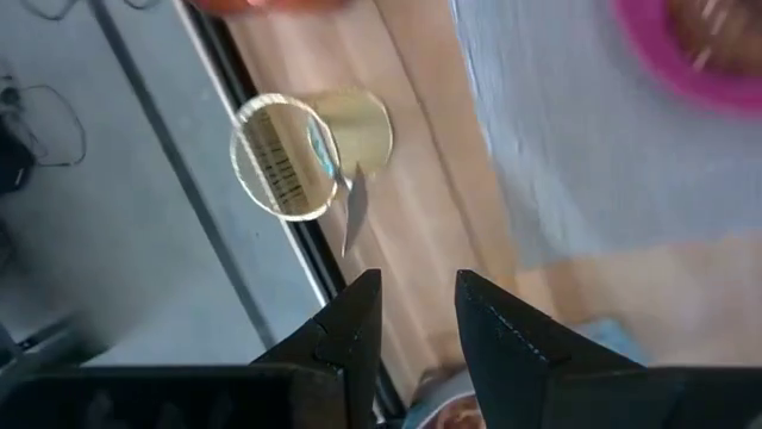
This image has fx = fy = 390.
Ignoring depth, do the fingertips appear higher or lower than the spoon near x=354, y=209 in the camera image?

lower

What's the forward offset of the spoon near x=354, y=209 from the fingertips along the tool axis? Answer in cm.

24.5cm

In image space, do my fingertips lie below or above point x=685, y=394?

above

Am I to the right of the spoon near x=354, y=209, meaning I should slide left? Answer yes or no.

yes

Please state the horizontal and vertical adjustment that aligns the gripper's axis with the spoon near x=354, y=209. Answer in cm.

left by 3.9cm, down by 6.0cm

